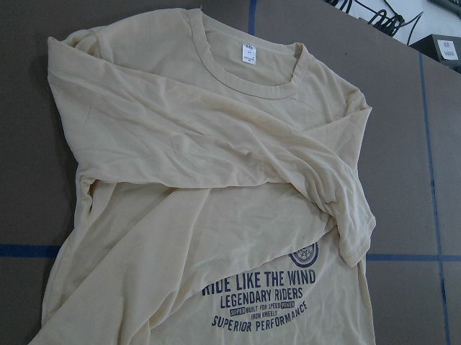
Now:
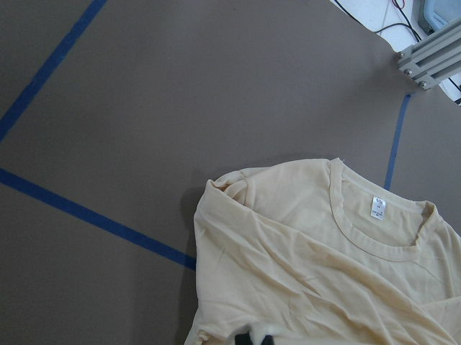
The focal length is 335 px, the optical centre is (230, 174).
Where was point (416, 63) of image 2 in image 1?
out of view
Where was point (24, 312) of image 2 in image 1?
out of view
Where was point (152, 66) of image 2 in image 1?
out of view
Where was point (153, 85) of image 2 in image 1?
out of view
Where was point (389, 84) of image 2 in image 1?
out of view
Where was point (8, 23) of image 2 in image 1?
out of view
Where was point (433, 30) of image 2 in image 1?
out of view
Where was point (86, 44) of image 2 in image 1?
out of view
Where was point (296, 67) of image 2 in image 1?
out of view
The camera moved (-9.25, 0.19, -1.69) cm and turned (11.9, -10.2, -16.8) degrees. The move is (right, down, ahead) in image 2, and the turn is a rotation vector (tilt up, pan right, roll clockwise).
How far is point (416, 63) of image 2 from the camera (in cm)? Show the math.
In image 1: out of view, so can't triangulate
Estimated depth ~ 48.0 cm
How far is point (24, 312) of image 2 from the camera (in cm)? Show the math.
In image 1: out of view, so can't triangulate
Estimated depth ~ 24.9 cm
